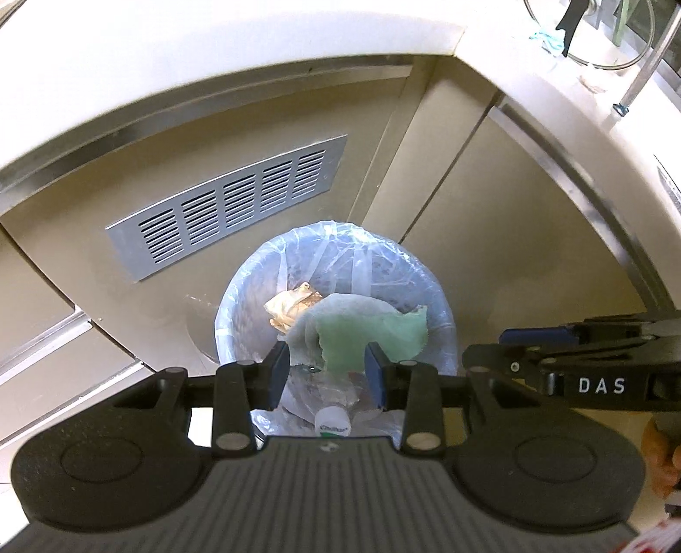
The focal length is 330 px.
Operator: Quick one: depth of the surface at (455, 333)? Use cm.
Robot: 33.6 centimetres
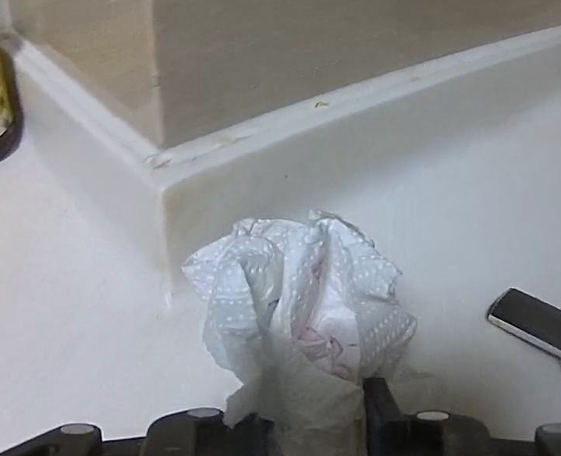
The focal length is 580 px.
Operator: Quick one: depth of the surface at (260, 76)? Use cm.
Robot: 23.7 centimetres
